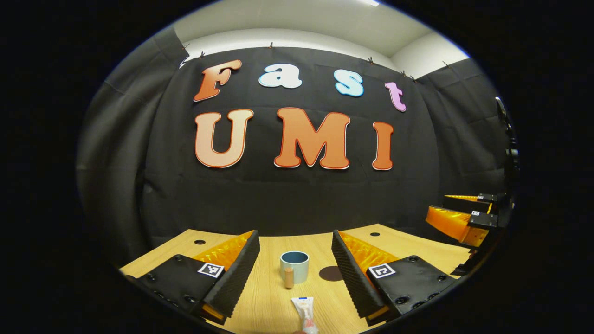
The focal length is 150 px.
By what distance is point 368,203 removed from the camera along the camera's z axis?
2.167ft

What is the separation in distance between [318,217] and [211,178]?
502 millimetres

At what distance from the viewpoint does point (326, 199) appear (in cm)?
63.6

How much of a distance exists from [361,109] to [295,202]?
60.3 centimetres

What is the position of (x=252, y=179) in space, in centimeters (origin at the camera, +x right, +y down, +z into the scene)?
(-18.1, 3.9, 57.9)

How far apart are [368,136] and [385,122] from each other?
0.169 metres

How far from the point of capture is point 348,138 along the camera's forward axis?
24.74 inches

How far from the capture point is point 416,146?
638 millimetres

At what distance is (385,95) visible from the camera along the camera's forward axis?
0.661m

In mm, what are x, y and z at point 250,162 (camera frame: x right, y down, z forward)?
(-186, -37, 572)

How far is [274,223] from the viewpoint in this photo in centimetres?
60.6

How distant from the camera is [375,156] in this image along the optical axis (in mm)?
656

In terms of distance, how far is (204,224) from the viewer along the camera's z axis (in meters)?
0.547

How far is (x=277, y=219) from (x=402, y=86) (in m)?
1.249

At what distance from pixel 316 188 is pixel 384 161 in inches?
15.41

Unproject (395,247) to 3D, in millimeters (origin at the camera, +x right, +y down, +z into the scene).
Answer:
(383, 339, 407)

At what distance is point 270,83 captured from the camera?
1.832 ft

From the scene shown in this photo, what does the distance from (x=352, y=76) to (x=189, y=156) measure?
94.5 cm
